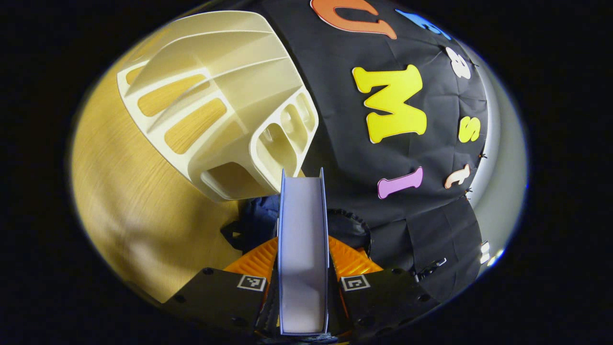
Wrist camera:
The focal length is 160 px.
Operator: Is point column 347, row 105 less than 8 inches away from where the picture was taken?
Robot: No
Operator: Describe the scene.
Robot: A gripper with orange fingers holds a book upright in a fisheye view. Beyond it, a cream plastic rack with openings stands on a wood-grain surface. To the right, colorful letters lie on black fabric.
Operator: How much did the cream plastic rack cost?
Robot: The photo doesn't show its price, so I can't tell.
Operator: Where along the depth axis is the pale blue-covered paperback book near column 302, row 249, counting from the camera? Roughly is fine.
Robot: 4 inches
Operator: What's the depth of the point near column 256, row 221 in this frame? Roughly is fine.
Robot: 11 inches
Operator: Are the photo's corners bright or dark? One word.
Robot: Dark
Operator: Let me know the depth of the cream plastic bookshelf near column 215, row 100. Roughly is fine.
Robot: 9 inches
